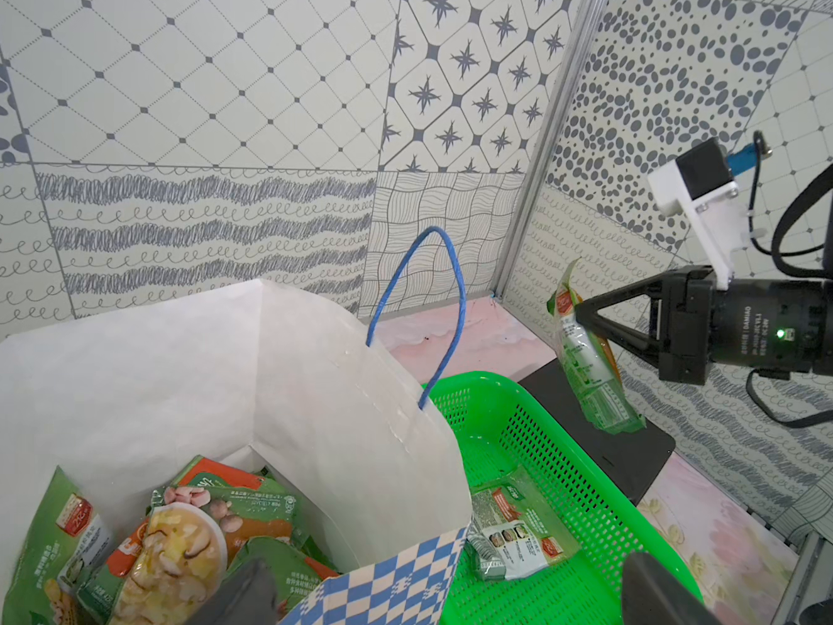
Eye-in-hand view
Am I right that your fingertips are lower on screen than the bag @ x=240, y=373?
yes
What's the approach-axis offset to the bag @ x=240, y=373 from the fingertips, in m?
0.273 m
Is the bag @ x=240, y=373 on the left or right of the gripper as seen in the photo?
left
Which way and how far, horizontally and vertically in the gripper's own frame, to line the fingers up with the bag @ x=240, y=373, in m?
left: 0.192 m, down: 0.115 m
